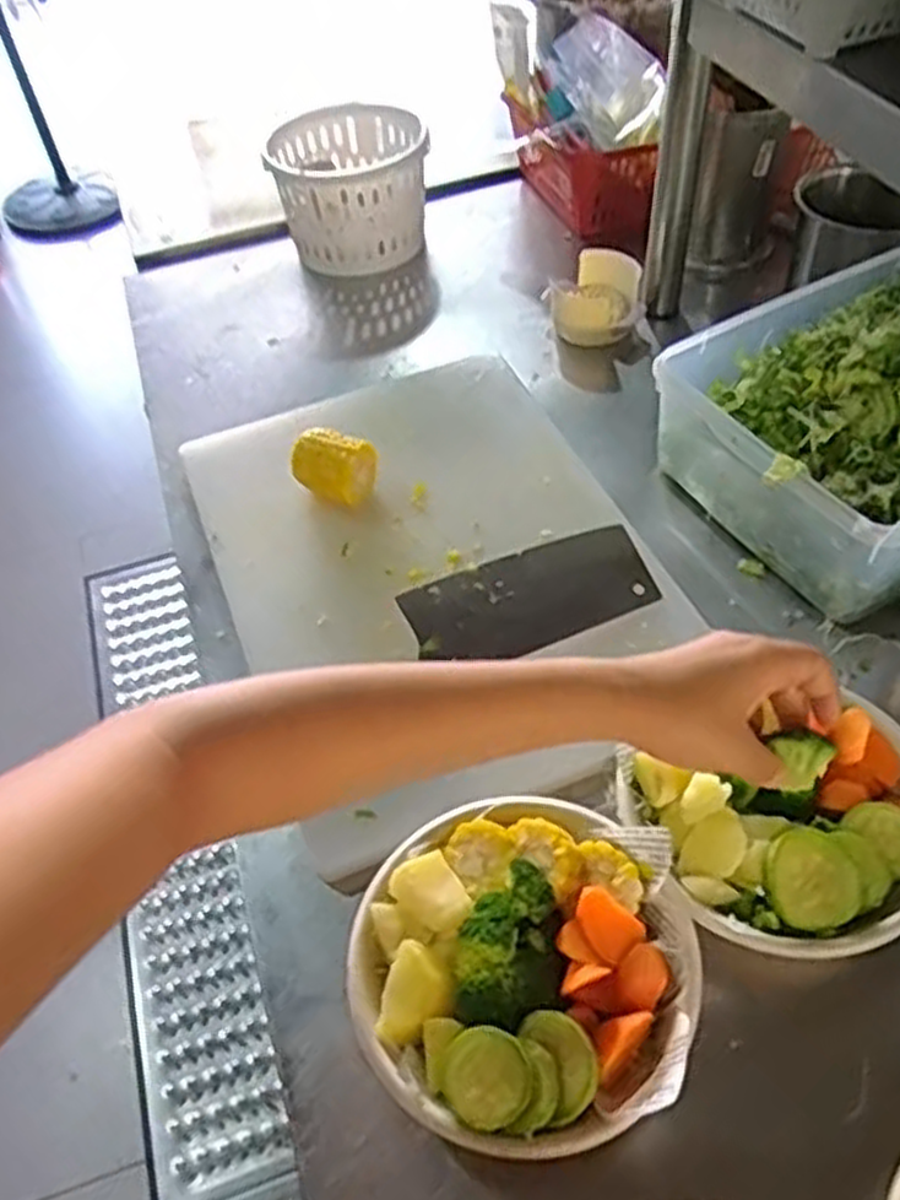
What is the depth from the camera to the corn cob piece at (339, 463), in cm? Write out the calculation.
Edges: (290, 467), (377, 467)
Physical span parallel to the image plane: about 7.2 cm
Span in the image = 377 - 290 = 87 px
Focal length: about 920 px
Distance = focal length * physical span / span in the image = 920 * 7.2 / 87 = 76.1 cm
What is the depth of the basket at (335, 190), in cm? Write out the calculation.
Edges: (347, 103), (347, 279)
Physical span parallel to the image plane: about 19.4 cm
Span in the image = 279 - 103 = 176 px
Distance = focal length * physical span / span in the image = 920 * 19.4 / 176 = 101.4 cm
